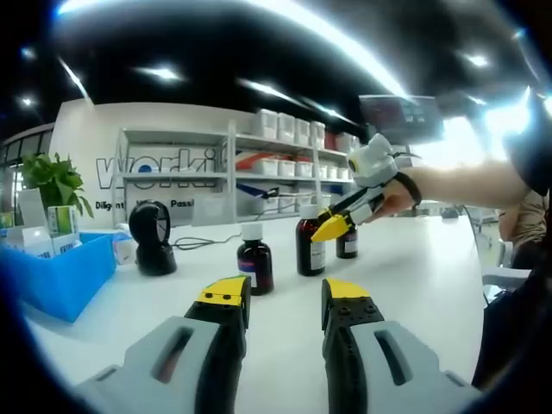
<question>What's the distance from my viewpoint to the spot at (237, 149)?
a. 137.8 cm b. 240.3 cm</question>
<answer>b.</answer>
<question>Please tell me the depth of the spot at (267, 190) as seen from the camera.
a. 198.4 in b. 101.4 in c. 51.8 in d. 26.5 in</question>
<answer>b.</answer>
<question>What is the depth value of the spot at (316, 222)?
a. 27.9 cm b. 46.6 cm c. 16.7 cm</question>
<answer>a.</answer>
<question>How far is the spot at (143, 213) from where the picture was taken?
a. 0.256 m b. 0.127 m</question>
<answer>a.</answer>
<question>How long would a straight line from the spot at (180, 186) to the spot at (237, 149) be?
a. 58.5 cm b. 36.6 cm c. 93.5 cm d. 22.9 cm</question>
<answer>c.</answer>
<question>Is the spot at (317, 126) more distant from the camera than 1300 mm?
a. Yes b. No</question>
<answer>a.</answer>
